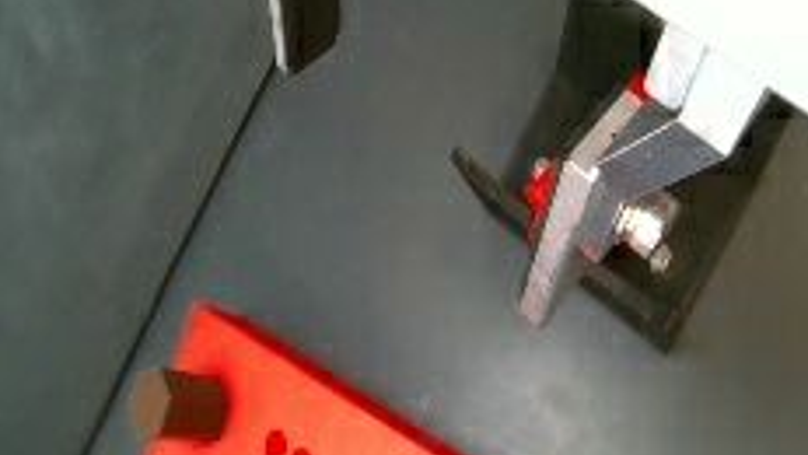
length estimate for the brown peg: 2.2 inches.
